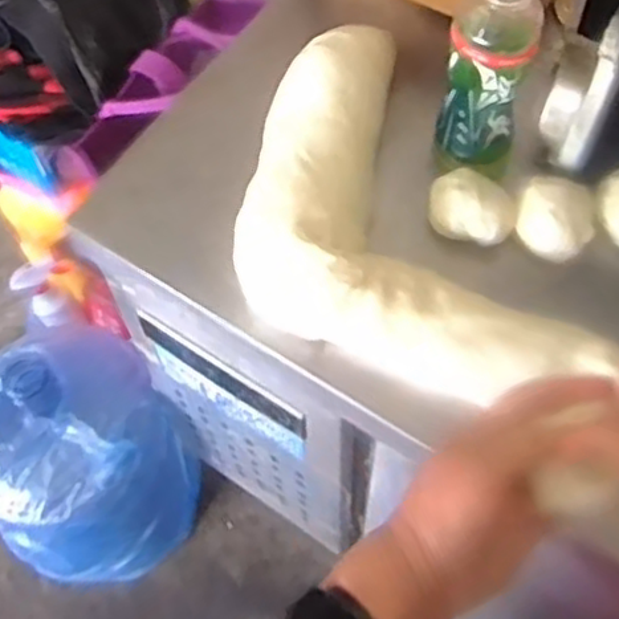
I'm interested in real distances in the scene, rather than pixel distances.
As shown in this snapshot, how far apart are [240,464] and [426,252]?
0.504 metres

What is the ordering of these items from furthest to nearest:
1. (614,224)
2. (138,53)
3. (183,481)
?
(183,481), (138,53), (614,224)

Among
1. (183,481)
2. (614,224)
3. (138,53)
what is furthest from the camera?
(183,481)

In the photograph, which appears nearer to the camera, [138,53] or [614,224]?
[614,224]

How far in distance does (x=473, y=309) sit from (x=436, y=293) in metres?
0.031

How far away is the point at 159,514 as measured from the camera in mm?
1299

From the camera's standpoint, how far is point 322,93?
0.714 m

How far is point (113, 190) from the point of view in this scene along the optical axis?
75.6cm

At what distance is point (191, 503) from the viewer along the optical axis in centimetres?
140.5

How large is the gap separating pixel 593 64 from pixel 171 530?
100.5 centimetres

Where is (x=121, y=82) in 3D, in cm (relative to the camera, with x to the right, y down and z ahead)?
(-24.2, -29.1, 105.9)

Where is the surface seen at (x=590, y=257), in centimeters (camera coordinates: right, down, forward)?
(24.9, -4.8, 75.9)

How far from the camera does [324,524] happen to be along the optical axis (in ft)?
3.802

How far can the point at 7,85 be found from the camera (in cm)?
107.4

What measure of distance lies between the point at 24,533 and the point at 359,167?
71.7 centimetres

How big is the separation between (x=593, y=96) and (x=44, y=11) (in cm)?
70.5

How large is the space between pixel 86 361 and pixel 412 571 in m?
0.768

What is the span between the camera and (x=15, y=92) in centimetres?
107.5

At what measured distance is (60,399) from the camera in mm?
1080

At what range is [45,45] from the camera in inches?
40.89

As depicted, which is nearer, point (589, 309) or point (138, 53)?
point (589, 309)

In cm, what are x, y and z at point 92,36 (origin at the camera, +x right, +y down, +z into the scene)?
(-27.6, -34.6, 103.7)
